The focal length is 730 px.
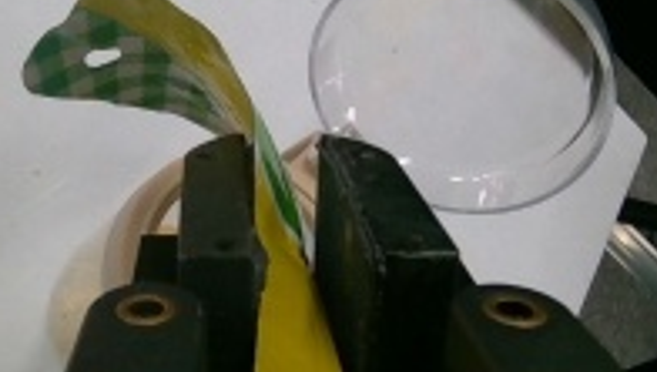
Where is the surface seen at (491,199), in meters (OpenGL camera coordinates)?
(0.046, -0.004, -0.219)

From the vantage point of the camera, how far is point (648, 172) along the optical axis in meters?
1.63

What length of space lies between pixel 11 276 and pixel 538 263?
0.893ft

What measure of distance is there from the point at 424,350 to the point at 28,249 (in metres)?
0.22

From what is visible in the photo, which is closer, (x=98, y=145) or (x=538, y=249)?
(x=98, y=145)

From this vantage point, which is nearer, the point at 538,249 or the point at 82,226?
the point at 82,226

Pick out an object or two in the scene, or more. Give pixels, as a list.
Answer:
- clear round plastic container [467,72]
- beige ring [118,242]

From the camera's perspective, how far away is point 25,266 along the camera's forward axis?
10.34 inches

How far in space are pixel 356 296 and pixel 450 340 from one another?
0.01 metres

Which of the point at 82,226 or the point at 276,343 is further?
the point at 82,226

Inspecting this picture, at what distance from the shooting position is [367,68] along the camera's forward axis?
210mm

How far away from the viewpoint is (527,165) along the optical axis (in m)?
0.21

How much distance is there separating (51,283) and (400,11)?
0.17 m

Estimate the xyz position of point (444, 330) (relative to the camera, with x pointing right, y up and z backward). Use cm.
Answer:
(1.3, -1.6, -8.4)

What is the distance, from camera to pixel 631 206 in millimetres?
1456

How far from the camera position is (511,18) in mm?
191

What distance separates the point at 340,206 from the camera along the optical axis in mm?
96

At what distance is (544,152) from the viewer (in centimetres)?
20.9
